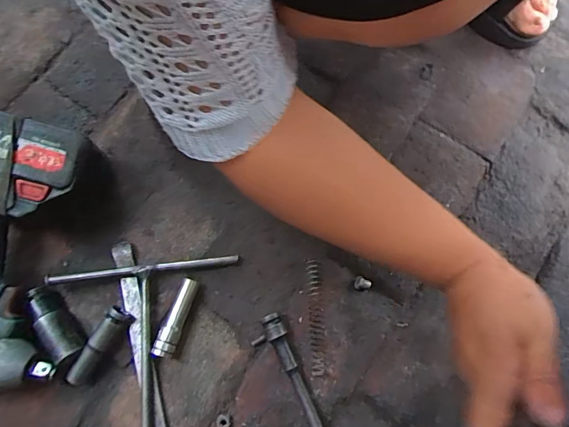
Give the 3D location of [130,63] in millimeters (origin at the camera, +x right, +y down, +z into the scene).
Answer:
(-85, -83, 227)

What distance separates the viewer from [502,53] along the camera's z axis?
521 millimetres

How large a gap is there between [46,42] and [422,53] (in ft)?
1.559

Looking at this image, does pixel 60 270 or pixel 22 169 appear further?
pixel 60 270

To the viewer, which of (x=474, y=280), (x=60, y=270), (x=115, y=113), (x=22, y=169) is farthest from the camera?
(x=115, y=113)

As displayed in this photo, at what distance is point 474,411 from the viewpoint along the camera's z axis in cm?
25.2

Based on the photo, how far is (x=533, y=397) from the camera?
0.795ft

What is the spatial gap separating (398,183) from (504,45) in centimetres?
34.3

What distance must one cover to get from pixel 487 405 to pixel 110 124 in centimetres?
47.1

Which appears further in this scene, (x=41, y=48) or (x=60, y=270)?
(x=41, y=48)

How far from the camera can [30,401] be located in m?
0.411

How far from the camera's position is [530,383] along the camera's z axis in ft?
0.805

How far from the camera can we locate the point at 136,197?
1.548 feet

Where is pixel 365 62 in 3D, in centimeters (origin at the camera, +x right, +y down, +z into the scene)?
(10.3, -19.2, 52.5)

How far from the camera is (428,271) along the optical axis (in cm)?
30.1

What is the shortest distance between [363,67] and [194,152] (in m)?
0.332

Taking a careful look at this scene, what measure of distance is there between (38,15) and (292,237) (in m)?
0.432

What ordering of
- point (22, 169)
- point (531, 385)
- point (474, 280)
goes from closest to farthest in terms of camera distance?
point (531, 385), point (474, 280), point (22, 169)

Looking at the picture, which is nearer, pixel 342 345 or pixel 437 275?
pixel 437 275

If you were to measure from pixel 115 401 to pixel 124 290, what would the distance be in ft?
0.356

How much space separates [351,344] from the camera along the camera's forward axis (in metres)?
0.428

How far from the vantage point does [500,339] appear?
9.93 inches

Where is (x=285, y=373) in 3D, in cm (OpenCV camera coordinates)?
(0.1, 16.2, 41.6)
